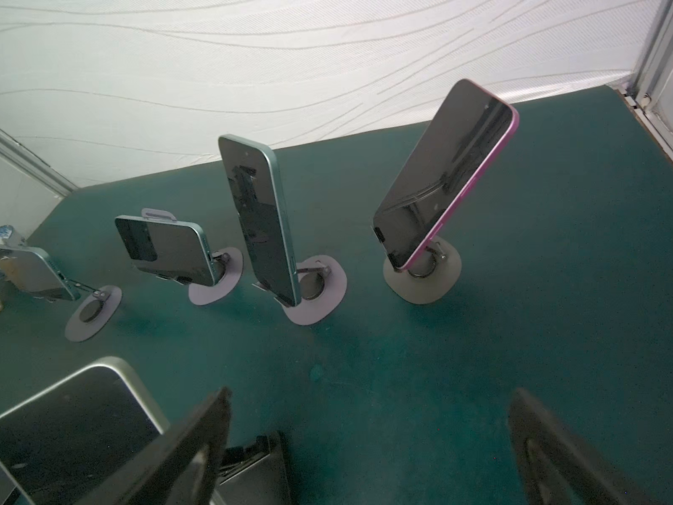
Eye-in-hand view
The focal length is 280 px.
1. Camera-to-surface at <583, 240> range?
Seen from the camera, the surface at <583, 240> lies at a depth of 26.3 cm.
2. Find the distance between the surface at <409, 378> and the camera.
The distance from the camera to the surface at <409, 378> is 25.9 cm.
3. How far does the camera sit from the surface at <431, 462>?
From the viewpoint of this photo, the surface at <431, 462> is 22.1 cm away.
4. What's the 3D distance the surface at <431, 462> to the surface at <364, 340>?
The straight-line distance between the surface at <431, 462> and the surface at <364, 340> is 11.1 cm.
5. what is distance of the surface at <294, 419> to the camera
From the viewpoint of this photo, the surface at <294, 419> is 28.0 cm away.
